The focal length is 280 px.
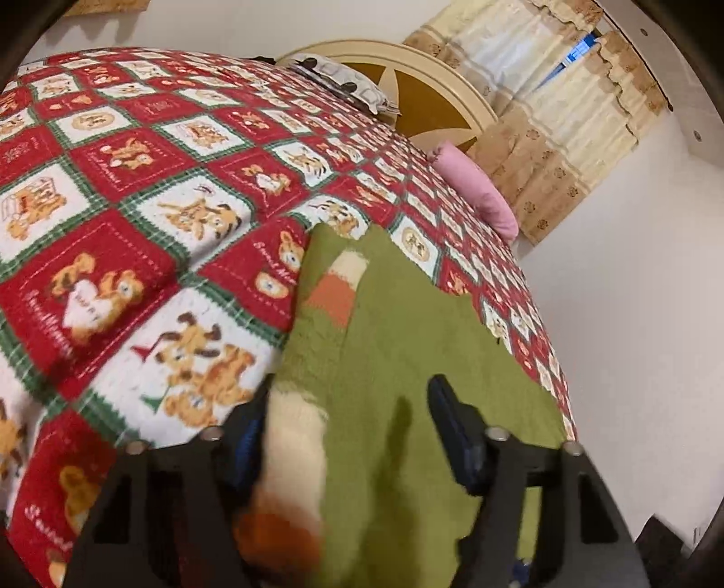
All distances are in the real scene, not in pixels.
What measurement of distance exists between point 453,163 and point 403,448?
1207mm

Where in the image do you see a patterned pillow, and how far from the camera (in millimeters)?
(344, 77), 986 millimeters

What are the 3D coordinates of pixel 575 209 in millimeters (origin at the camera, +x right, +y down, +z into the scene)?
(1521, -678, 1352)

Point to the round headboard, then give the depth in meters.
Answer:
[435, 91], 1.169 meters

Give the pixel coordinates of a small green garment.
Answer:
(407, 344)

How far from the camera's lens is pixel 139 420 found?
0.07 meters

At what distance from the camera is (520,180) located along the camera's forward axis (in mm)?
1326

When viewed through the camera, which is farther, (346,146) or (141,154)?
(346,146)

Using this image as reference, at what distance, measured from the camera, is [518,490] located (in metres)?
0.05

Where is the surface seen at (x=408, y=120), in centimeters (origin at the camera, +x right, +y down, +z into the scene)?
(31.8, -109.7, 131.9)

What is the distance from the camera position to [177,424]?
0.09m

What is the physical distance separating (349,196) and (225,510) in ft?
1.04

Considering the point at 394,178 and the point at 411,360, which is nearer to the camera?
the point at 411,360

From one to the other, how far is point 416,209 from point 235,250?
380 mm

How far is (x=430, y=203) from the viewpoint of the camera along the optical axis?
573 mm

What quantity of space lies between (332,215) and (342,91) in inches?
47.24

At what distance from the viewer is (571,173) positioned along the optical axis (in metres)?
1.19

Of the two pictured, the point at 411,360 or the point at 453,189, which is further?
the point at 453,189

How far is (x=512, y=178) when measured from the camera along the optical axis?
1.34 meters

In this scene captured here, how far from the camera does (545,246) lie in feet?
5.18

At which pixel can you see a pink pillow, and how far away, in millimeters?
(480, 190), 1045 millimeters
